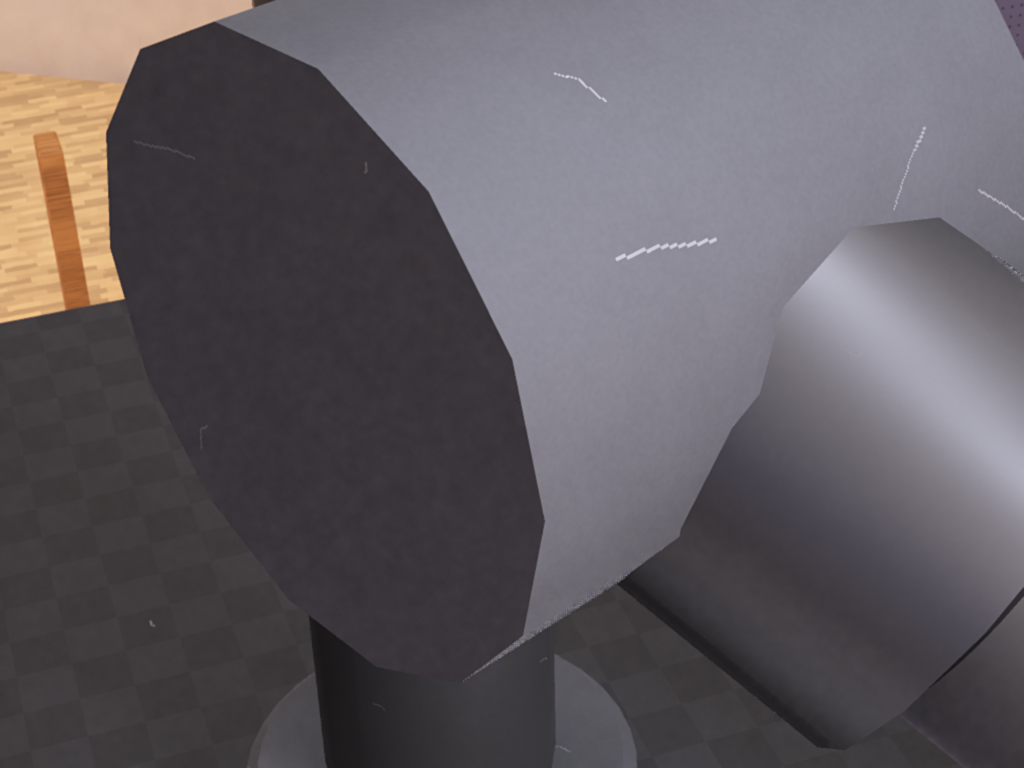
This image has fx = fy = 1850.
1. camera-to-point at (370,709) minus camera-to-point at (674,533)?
It's 26.5 cm deeper.
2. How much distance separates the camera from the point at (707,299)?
21.2 cm.
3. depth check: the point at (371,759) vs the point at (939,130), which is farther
The point at (371,759) is deeper.
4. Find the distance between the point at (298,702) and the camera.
Its depth is about 56.2 cm.
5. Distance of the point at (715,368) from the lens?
I'd say 21.5 cm.
